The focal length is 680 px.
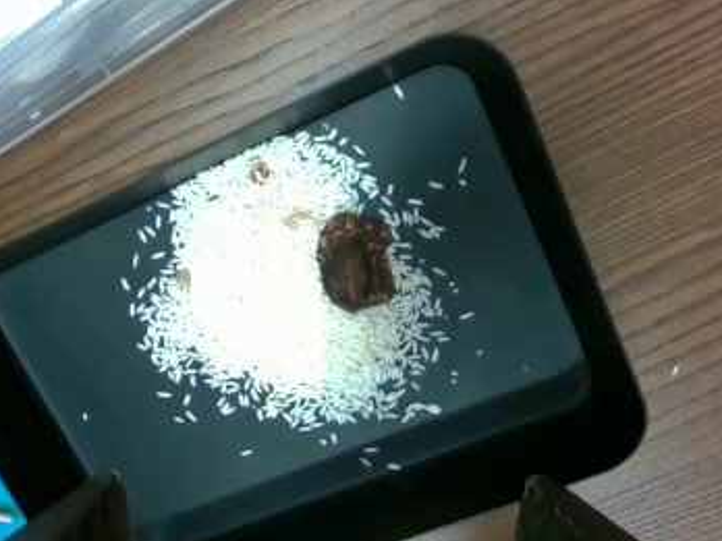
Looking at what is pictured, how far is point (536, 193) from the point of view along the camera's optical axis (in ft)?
0.950

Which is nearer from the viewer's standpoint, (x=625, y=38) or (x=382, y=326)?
(x=625, y=38)

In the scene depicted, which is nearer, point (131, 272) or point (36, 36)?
point (36, 36)

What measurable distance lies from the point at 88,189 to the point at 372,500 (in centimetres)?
19.9

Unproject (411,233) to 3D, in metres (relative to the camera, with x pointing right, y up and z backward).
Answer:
(0.022, 0.016, -0.297)

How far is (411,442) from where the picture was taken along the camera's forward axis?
1.067 feet

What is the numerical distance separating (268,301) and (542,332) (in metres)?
0.125

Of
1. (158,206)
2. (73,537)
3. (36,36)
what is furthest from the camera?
(158,206)

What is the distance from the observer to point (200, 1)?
0.895 ft

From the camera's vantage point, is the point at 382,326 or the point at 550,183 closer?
the point at 550,183

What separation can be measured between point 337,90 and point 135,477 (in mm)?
217

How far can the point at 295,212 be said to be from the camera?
0.973ft

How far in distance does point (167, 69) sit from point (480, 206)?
0.485ft

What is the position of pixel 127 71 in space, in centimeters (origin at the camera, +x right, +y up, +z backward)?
(-10.1, 8.6, -28.4)

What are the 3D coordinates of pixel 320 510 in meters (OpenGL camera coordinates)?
(-0.020, -0.119, -0.333)

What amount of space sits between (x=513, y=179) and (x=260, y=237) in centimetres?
11.3

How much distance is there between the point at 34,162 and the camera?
0.299m

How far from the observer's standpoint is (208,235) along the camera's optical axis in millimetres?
301

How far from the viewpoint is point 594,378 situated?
312 millimetres

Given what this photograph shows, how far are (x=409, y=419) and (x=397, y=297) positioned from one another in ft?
0.201

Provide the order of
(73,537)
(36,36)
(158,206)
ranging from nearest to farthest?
(73,537) → (36,36) → (158,206)

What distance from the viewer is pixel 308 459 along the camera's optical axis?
0.330m

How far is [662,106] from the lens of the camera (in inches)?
11.15
